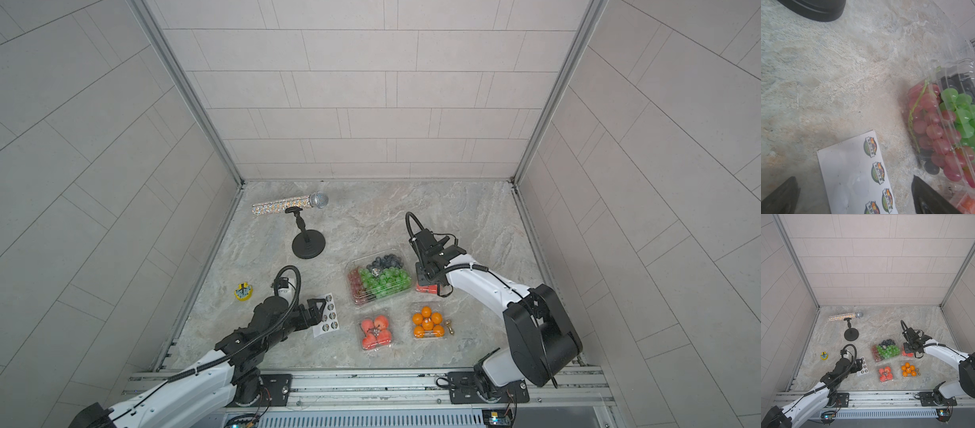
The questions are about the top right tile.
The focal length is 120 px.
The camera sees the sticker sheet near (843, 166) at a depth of 0.119 m.
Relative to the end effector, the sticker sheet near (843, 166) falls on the left.
